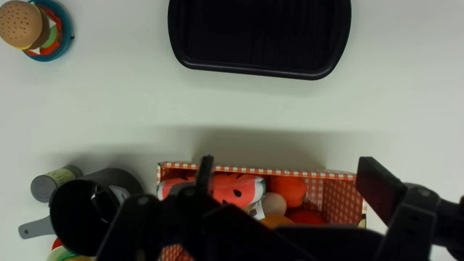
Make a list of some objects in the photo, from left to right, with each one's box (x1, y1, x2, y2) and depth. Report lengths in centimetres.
toy hamburger: [0, 0, 73, 62]; 38.5 cm
gray utensil: [18, 216, 55, 239]; 39.1 cm
blue toy plate: [24, 0, 74, 62]; 41.6 cm
small tin can: [30, 165, 83, 203]; 39.3 cm
black cup: [50, 168, 143, 256]; 42.3 cm
red checkered box: [157, 162, 366, 261]; 38.4 cm
black tray: [168, 0, 351, 80]; 39.3 cm
toy egg: [262, 192, 287, 215]; 34.5 cm
orange toy fruit: [270, 176, 307, 207]; 37.4 cm
orange toy fruit: [287, 210, 325, 225]; 38.0 cm

